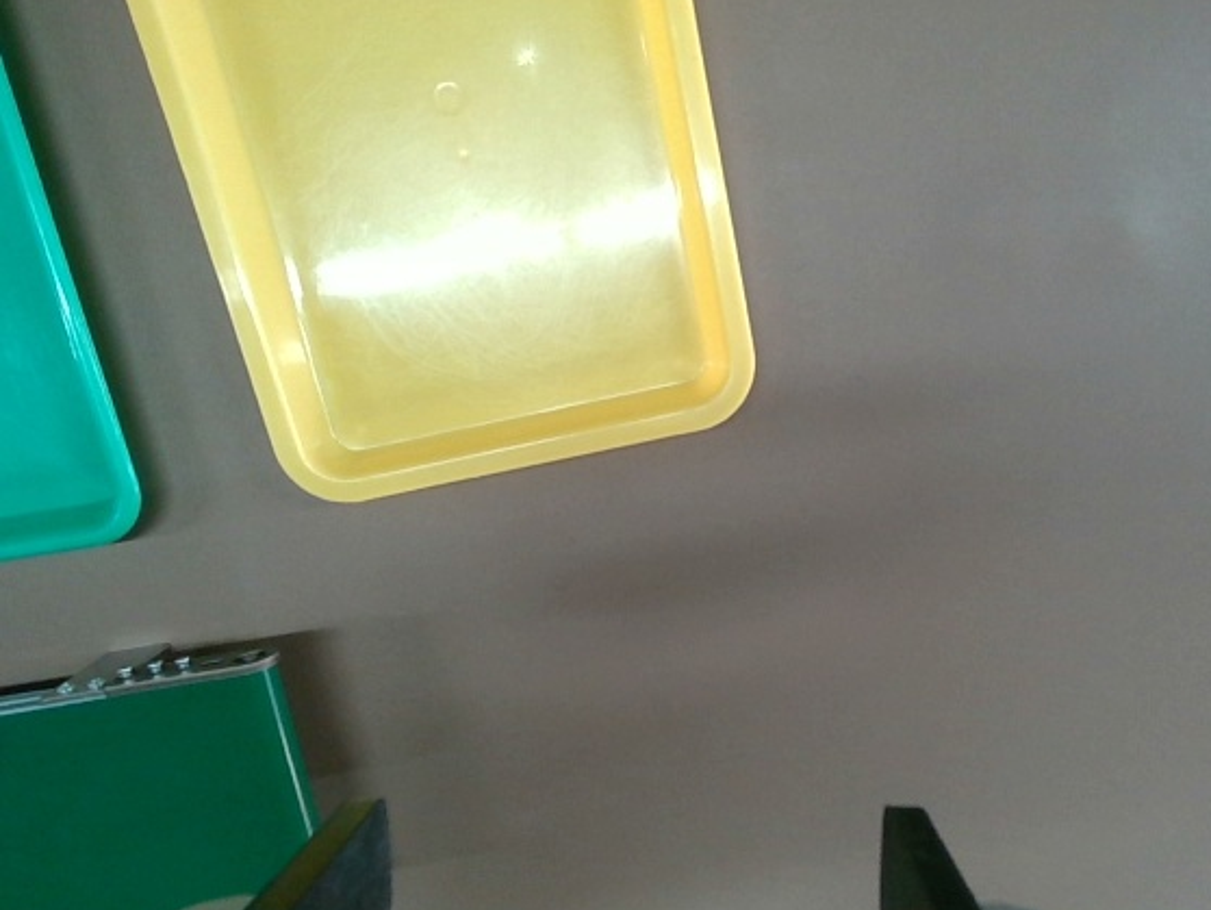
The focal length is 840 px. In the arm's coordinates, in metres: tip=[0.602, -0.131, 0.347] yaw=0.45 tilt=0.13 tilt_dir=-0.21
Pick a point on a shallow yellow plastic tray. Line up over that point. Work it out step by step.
Shallow yellow plastic tray: pixel (461, 200)
Spot straight below the gripper: (616, 508)
Offset right in the image: about -0.080 m
Offset up in the image: about 0.173 m
Image right, in the arm's axes = (cos(yaw), sin(yaw)) = (cos(0.45), sin(0.45)) = (0.900, 0.435)
Image up, in the arm's axes = (-sin(yaw), cos(yaw)) = (-0.435, 0.900)
Move = offset right * image right + offset up * image up = -0.080 * (0.900, 0.435) + 0.173 * (-0.435, 0.900) = (-0.147, 0.121) m
Goal = tip + move = (0.602, -0.131) + (-0.147, 0.121) = (0.455, -0.010) m
Distance to move = sqrt((-0.147)^2 + 0.121^2) = 0.190 m
Already lined up (within 0.02 m)? 0.190 >= 0.02, so no
